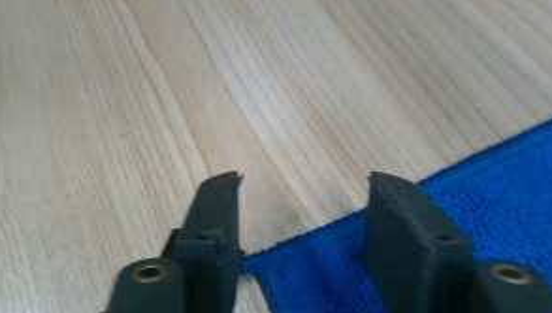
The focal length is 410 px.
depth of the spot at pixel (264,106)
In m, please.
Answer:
0.138 metres
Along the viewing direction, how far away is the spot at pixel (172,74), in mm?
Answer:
145 millimetres
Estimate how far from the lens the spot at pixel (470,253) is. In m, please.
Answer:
0.069 metres
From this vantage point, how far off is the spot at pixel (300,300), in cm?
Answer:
10.6 centimetres
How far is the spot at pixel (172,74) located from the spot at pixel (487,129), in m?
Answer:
0.107 metres
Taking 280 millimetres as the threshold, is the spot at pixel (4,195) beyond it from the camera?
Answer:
nope
